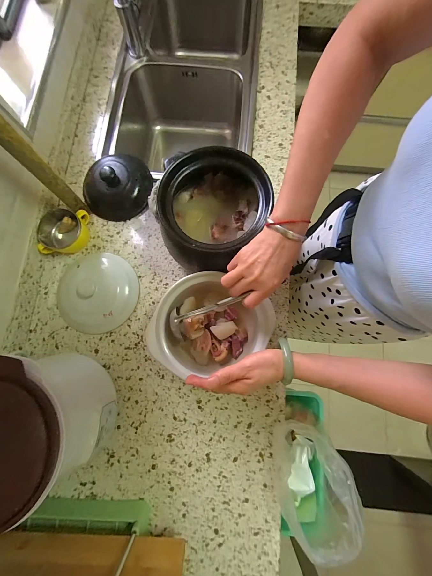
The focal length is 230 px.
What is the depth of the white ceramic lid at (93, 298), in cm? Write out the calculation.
Endpoints: (56, 293), (139, 293)
Physical span ~ 18.5 cm
Apparent span = 139 - 56 = 83 px
Distance from the camera = focal length * physical span / apparent span = 230 * 18.5 / 83 = 51.3 cm
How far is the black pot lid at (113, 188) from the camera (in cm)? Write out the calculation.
Endpoints: (82, 186), (153, 186)
Physical span ~ 17.3 cm
Apparent span = 153 - 82 = 71 px
Distance from the camera = focal length * physical span / apparent span = 230 * 17.3 / 71 = 56.0 cm
